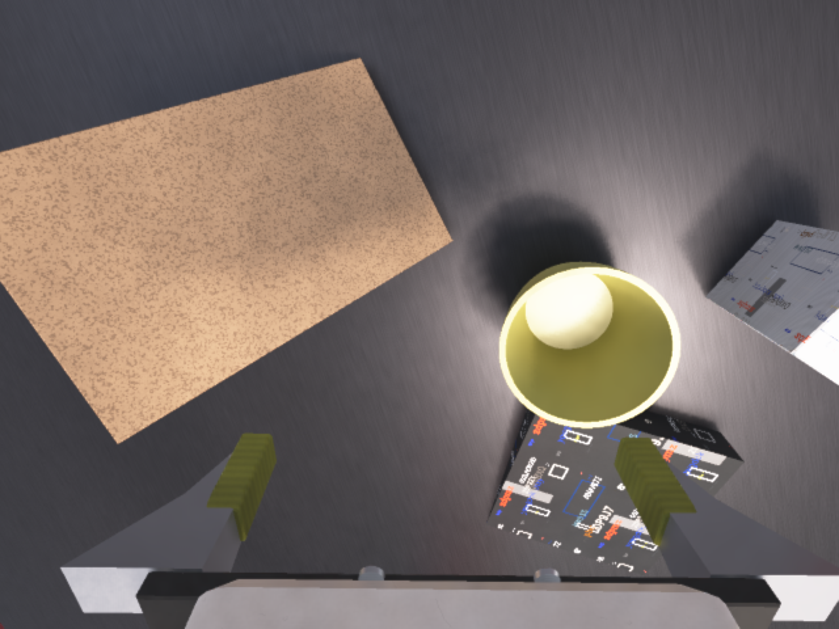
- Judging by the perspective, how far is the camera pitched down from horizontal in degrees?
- 70°
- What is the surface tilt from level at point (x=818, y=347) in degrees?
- 0°
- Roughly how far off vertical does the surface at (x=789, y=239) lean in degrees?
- 0°
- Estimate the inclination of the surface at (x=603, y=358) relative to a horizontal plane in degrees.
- 77°
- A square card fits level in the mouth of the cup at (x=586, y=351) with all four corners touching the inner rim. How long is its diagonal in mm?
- 81mm
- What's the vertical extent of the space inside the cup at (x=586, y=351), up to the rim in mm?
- 73mm
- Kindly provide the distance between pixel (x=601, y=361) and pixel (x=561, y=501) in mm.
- 116mm
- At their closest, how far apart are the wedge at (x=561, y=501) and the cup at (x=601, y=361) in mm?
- 16mm
